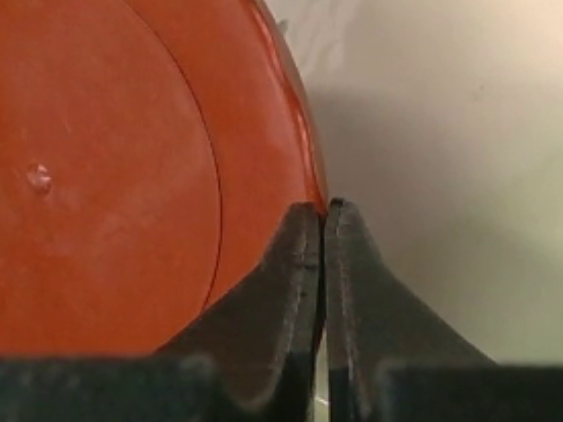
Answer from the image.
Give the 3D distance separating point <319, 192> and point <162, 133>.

approx 48 millimetres

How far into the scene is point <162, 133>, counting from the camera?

174 millimetres from the camera.

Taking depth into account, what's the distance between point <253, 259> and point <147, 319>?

Best guess: 35 millimetres.

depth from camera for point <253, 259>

About 167 millimetres.

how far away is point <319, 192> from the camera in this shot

About 141 millimetres from the camera.

